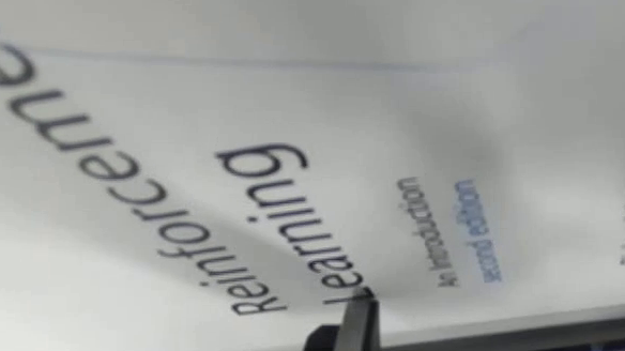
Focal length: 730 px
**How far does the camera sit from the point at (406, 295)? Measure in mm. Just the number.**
151

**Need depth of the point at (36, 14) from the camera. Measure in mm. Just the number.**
85

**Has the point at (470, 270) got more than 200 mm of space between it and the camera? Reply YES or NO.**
NO

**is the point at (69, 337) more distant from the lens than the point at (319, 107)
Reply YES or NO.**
YES

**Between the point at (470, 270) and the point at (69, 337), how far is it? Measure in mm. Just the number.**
92

